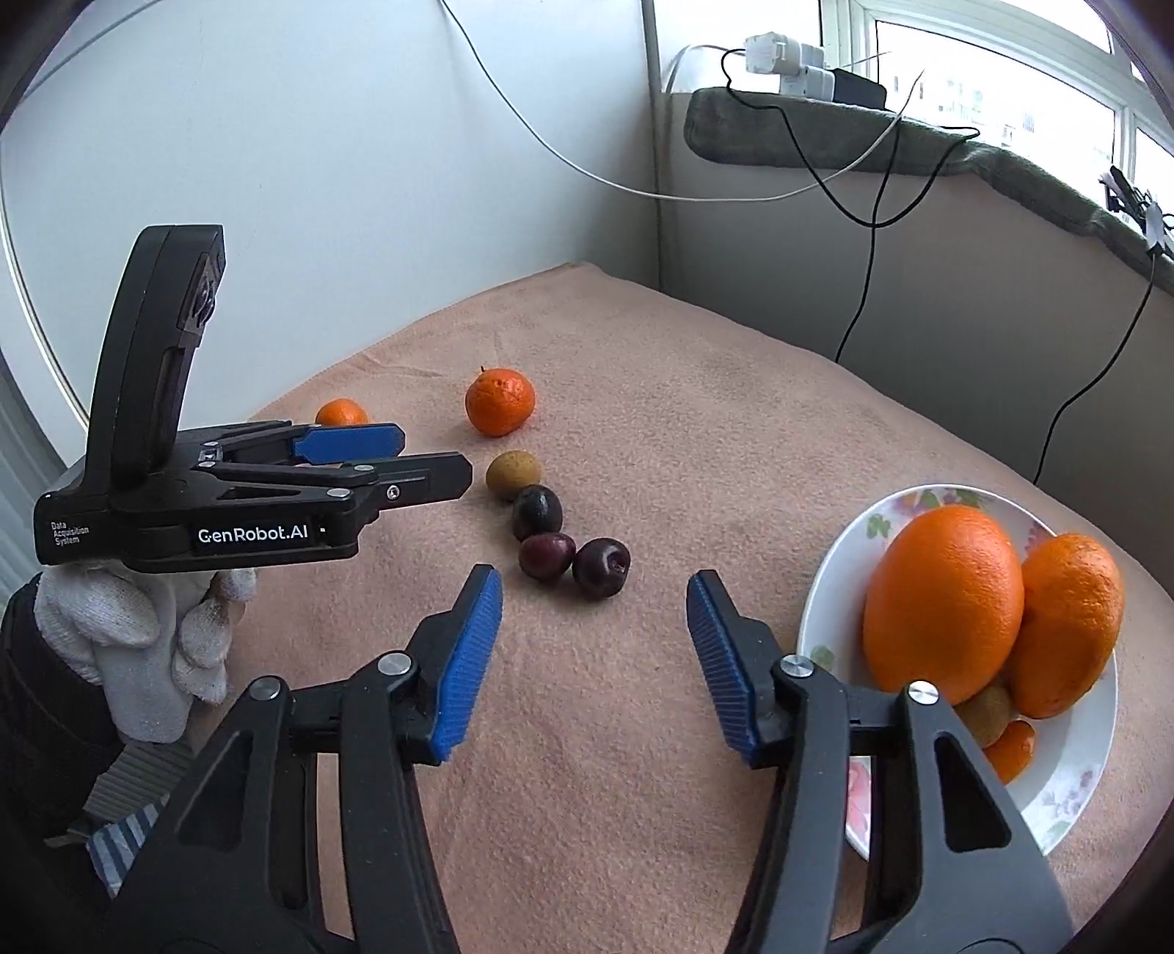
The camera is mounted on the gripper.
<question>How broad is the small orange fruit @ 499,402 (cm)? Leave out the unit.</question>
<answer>3.7</answer>
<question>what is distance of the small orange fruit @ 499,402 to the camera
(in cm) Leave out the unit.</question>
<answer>24.7</answer>
